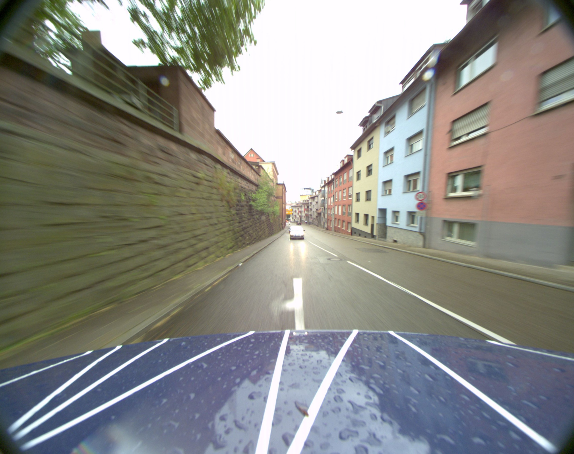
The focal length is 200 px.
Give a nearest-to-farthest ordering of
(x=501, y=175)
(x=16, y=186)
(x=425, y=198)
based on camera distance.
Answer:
(x=16, y=186) → (x=501, y=175) → (x=425, y=198)

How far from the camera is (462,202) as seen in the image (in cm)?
1030

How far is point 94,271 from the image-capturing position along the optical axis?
3.54m

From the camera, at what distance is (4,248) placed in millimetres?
2527

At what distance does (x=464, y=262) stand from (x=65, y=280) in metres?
12.5

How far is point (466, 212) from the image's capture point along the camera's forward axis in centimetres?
1002

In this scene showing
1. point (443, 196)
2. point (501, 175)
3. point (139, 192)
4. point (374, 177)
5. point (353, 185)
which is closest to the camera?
point (139, 192)

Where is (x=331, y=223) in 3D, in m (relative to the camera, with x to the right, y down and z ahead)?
(10.60, -1.49, 48.86)

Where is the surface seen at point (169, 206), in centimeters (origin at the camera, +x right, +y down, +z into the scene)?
(-360, -70, 613)

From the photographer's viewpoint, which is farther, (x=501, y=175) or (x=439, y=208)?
(x=439, y=208)

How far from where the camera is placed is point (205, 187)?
8909mm

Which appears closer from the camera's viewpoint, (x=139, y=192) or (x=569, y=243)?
(x=139, y=192)

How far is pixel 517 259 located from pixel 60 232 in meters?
13.2

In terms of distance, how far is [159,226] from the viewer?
5.49m

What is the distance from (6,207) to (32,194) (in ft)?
1.23

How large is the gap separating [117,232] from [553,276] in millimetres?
12205

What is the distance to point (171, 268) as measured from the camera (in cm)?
559

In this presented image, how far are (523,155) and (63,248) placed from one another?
13.4 meters

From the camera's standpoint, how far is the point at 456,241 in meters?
10.8

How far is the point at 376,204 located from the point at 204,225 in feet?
58.6

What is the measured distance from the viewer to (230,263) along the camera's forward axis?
8.76m

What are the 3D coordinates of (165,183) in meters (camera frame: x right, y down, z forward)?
(-3.70, -1.37, 6.06)

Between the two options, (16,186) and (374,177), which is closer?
(16,186)
